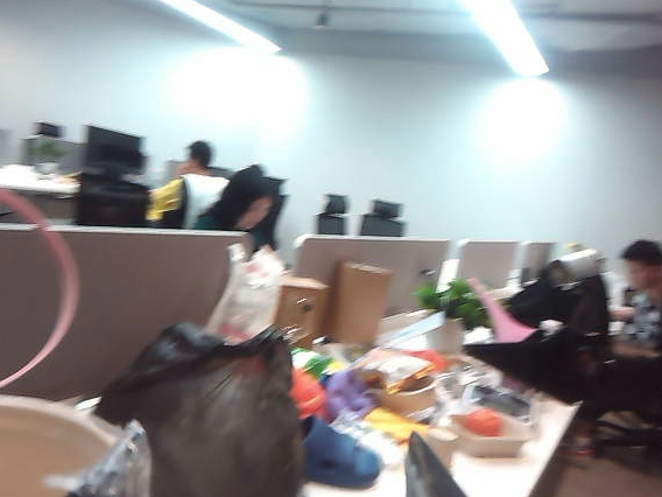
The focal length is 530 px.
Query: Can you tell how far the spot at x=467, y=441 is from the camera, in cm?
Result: Around 112.0 cm.
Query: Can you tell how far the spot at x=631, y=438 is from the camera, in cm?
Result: Around 302.5 cm.
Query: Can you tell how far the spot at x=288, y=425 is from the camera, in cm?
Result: Around 66.8 cm.
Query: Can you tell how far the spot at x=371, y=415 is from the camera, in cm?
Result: Around 114.3 cm.
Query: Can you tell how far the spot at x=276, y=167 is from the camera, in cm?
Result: Around 554.9 cm.
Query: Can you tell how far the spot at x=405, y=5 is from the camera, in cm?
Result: Around 434.5 cm.
